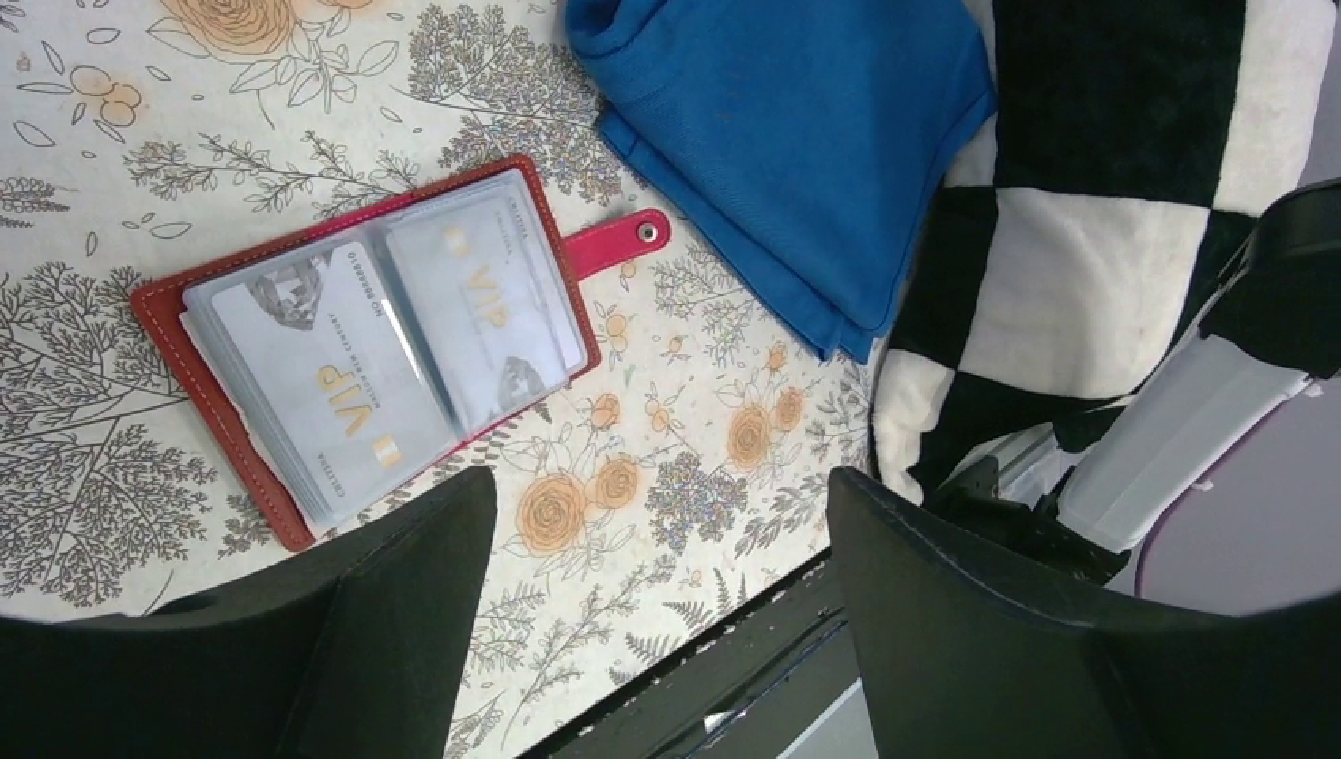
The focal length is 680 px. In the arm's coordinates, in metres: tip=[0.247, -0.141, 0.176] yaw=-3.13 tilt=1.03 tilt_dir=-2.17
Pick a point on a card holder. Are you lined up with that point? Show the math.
Card holder: at (373, 339)
Spot straight below the gripper: (394, 407)
Error right in the picture ≈ -0.007 m
Error up in the picture ≈ 0.026 m
Picture right, in the arm's axes = (cos(yaw), sin(yaw)) = (cos(-3.13), sin(-3.13)) = (-1.000, -0.012)
Picture up, in the arm's axes = (-sin(yaw), cos(yaw)) = (0.012, -1.000)
Move = error right × picture right + error up × picture up = -0.007 × (-1.000, -0.012) + 0.026 × (0.012, -1.000) = (0.007, -0.026) m
New position = tip + move = (0.247, -0.141) + (0.007, -0.026) = (0.254, -0.167) m
Length of the move = √(0.007² + (-0.026)²) = 0.027 m
Lined up (within 0.02 m)? 0.027 ≥ 0.02, so no
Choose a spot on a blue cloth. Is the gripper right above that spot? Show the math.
Blue cloth: at (791, 127)
Spot straight below the gripper: (394, 407)
Error right in the picture ≈ 0.215 m
Error up in the picture ≈ 0.142 m
Picture right, in the arm's axes = (cos(yaw), sin(yaw)) = (cos(-3.13), sin(-3.13)) = (-1.000, -0.012)
Picture up, in the arm's axes = (-sin(yaw), cos(yaw)) = (0.012, -1.000)
Move = error right × picture right + error up × picture up = 0.215 × (-1.000, -0.012) + 0.142 × (0.012, -1.000) = (-0.213, -0.145) m
New position = tip + move = (0.247, -0.141) + (-0.213, -0.145) = (0.034, -0.286) m
Length of the move = √((-0.213)² + (-0.145)²) = 0.258 m
Lined up (within 0.02 m)? 0.258 ≥ 0.02, so no
